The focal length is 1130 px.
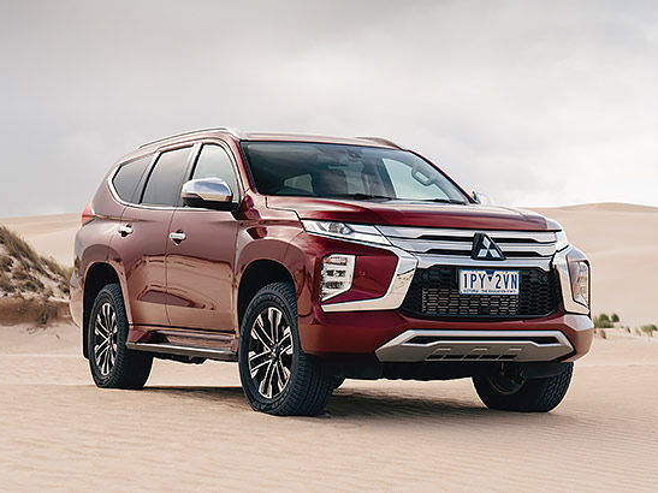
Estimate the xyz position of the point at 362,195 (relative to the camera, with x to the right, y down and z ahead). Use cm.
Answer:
(25, -39, 852)

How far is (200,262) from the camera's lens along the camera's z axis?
872 centimetres

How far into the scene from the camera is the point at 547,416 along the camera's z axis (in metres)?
8.88

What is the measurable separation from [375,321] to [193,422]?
144 cm

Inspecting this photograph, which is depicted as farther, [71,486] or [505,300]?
[505,300]

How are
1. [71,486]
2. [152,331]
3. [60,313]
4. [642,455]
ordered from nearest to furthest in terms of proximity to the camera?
1. [71,486]
2. [642,455]
3. [152,331]
4. [60,313]

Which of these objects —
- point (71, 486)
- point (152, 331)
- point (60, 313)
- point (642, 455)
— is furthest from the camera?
point (60, 313)

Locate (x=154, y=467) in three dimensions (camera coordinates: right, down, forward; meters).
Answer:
(-0.93, 1.18, 6.02)

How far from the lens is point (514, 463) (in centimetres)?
650

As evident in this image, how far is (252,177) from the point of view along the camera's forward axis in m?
8.52

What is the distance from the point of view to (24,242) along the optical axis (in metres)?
26.2

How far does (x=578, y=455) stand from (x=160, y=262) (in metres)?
3.90

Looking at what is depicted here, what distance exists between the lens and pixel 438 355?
7.49 metres

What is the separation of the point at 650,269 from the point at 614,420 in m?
34.6

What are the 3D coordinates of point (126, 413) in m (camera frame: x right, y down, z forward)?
(-1.45, 1.19, 8.08)

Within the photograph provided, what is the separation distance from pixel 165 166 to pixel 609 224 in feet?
166

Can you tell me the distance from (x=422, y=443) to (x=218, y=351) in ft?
6.76

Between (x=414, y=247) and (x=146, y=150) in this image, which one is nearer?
(x=414, y=247)

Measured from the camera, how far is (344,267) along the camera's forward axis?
289 inches

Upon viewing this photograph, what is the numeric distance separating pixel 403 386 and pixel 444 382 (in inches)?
43.6

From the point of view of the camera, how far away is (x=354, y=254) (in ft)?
24.2

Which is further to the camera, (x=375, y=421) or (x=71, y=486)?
(x=375, y=421)

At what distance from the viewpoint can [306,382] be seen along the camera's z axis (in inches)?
299
